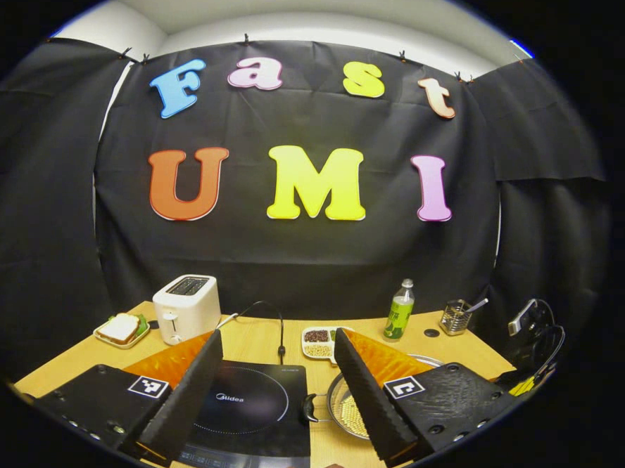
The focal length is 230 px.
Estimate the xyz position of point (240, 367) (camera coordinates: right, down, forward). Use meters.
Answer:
(-0.132, 0.299, 0.350)

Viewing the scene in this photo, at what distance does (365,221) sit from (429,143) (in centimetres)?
48.9

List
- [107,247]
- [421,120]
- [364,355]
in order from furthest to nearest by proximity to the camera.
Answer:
1. [421,120]
2. [107,247]
3. [364,355]

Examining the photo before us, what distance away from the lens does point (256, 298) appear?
29.15 inches

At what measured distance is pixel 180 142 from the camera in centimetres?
66.4

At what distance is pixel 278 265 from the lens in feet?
2.44

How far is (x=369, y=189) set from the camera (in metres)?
0.78

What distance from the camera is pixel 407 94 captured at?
745 mm

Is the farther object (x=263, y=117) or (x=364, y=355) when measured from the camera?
(x=263, y=117)

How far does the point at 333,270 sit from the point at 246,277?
0.30m

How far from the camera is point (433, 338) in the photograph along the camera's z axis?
1.726 feet

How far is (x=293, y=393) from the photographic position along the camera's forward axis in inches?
11.58

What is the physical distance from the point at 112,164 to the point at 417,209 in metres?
1.22

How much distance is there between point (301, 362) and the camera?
43.2 centimetres

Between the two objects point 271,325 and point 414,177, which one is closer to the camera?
point 271,325

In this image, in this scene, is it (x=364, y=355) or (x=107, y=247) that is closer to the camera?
(x=364, y=355)

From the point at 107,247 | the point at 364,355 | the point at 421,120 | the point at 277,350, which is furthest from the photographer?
the point at 421,120

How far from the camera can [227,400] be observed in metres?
0.25

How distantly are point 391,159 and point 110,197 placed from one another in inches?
43.16

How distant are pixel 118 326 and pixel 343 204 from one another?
0.81m

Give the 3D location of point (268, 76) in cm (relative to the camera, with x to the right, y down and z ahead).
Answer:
(-15.2, -73.1, 69.2)

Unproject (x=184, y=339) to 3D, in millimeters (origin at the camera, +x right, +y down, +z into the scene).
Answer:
(-288, 280, 402)

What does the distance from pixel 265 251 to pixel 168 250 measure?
353 millimetres
